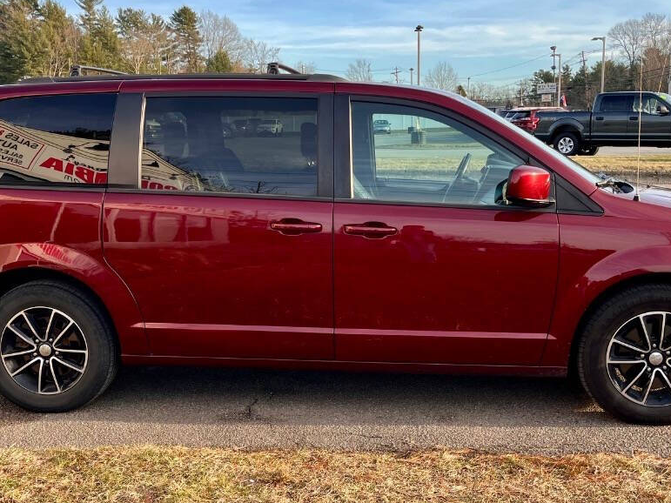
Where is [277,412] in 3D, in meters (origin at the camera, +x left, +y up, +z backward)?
(0.34, -0.93, -4.36)

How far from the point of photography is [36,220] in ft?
13.8

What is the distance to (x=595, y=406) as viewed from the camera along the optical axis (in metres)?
4.36

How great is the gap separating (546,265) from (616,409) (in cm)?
89

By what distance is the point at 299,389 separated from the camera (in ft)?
15.6

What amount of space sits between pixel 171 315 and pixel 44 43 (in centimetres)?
6617

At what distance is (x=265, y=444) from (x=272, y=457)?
22 cm

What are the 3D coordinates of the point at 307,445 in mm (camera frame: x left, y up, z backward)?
(141, -988, -3834)

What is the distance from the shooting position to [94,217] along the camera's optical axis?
4183mm

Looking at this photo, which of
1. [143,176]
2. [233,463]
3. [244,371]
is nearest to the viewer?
[233,463]

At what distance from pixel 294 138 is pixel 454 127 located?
89 cm

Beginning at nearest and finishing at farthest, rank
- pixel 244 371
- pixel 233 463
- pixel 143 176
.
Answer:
pixel 233 463
pixel 143 176
pixel 244 371

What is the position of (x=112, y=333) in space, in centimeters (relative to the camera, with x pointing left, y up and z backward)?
(127, -47, -434)

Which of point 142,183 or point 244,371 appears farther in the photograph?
point 244,371

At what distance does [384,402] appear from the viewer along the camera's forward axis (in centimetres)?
449

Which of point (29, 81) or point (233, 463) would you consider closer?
point (233, 463)

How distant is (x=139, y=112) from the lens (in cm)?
424

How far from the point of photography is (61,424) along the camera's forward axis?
422 centimetres

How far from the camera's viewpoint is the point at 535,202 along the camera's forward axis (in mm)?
3927

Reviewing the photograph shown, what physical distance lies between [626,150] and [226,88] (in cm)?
2801

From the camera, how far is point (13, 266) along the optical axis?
423cm

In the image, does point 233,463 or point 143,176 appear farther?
point 143,176

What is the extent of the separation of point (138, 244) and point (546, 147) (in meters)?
2.35
